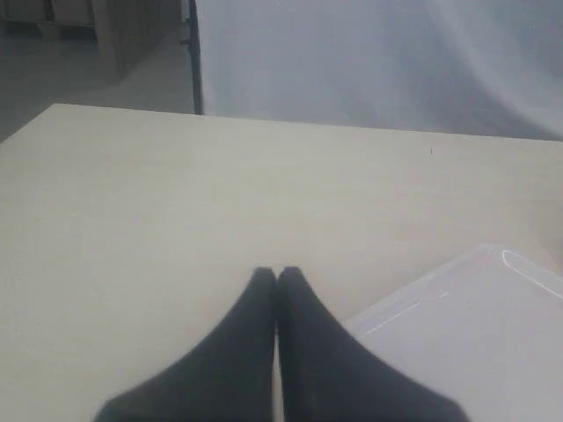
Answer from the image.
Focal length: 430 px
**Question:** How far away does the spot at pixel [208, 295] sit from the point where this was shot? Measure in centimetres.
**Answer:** 35.6 cm

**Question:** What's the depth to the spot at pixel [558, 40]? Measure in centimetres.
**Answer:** 82.8 cm

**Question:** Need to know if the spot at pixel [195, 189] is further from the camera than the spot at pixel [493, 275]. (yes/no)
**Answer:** yes

